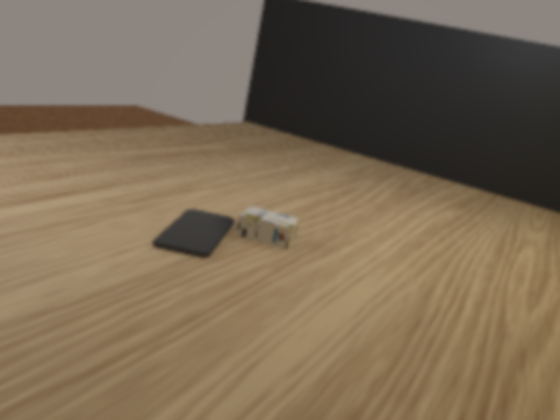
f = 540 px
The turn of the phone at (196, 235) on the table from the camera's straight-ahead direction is 5°.
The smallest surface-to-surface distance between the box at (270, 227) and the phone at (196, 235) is 1.1 cm.
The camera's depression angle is 18°.
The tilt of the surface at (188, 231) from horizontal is 0°.
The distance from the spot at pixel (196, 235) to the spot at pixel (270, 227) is 9.8 cm.
